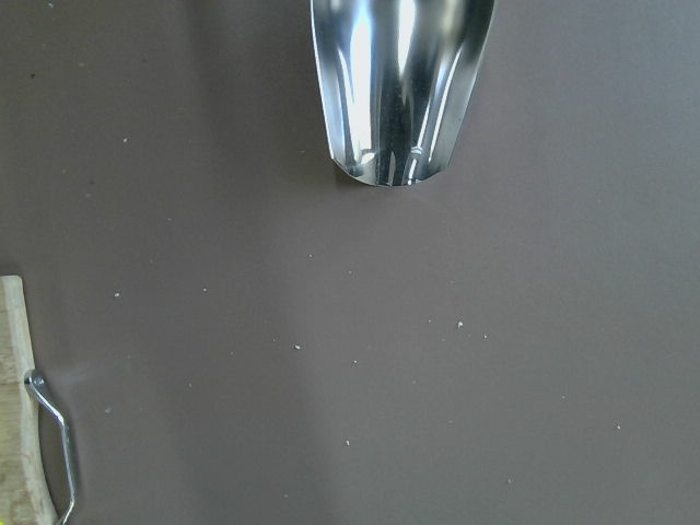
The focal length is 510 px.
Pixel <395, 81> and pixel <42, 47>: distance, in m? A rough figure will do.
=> ~0.22 m
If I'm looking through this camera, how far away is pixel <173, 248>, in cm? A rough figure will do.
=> Its depth is about 32 cm.
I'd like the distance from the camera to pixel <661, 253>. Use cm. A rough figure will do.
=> Looks like 31 cm.
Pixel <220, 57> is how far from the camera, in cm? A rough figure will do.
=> It's about 31 cm away.
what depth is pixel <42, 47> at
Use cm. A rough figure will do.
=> 31 cm.
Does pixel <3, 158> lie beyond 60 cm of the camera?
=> no
